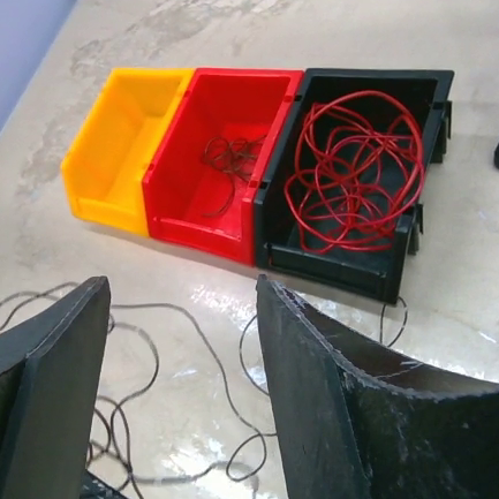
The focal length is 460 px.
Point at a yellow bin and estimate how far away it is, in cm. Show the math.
Pixel: (112, 150)
Edge pixels: (98, 221), (141, 69)
Size in pixels = sqrt((141 - 98)^2 + (221 - 69)^2) = 158 px
Physical size ≈ 17.9 cm
Depth = focal length * physical size / size in pixels = 460 * 17.9 / 158 = 52.1 cm
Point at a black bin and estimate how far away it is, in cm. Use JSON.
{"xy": [368, 273], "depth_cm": 34.1}
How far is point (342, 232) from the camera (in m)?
0.36
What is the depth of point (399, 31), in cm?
47.4
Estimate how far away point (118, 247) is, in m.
0.52
